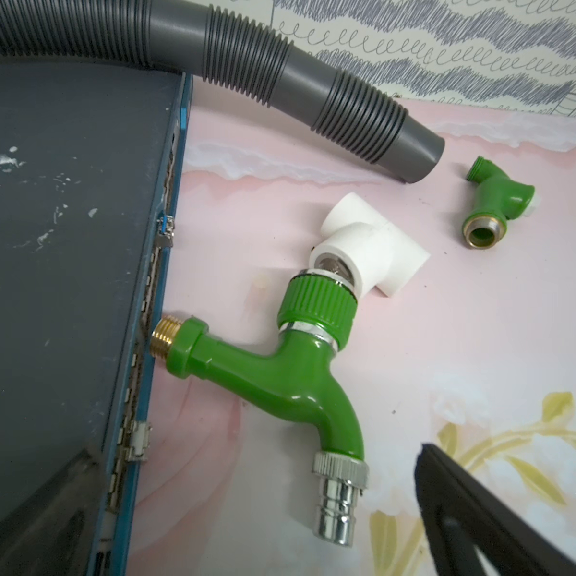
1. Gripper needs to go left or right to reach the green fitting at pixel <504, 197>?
Right
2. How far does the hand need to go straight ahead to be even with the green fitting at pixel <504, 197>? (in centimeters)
19.4 centimeters
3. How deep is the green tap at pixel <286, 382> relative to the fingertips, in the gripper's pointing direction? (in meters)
0.048 meters
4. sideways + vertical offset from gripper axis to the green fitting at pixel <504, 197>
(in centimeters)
Right 19.3 centimeters, then up 2.8 centimeters
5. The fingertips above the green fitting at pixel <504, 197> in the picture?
No
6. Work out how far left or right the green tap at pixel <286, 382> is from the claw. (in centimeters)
Right 1.2 centimeters
